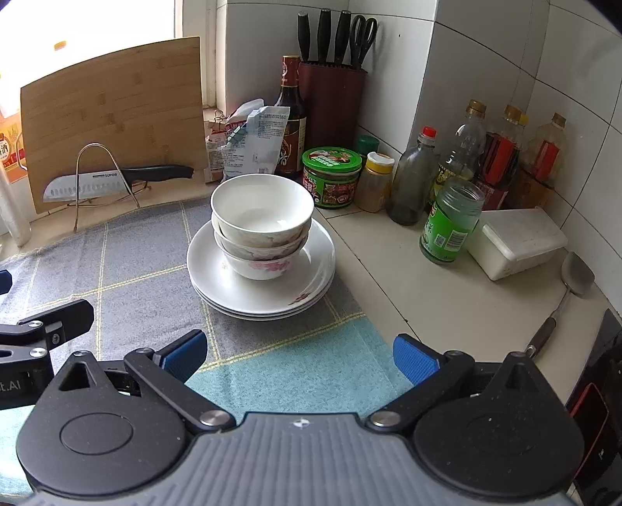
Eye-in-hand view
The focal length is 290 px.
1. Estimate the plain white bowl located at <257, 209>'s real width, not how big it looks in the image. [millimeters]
106mm
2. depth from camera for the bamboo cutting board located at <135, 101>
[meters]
0.368m
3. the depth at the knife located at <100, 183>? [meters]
0.394m
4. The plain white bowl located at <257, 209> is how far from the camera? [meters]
0.339m
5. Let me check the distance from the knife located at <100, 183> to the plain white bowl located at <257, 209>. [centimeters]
30.6cm
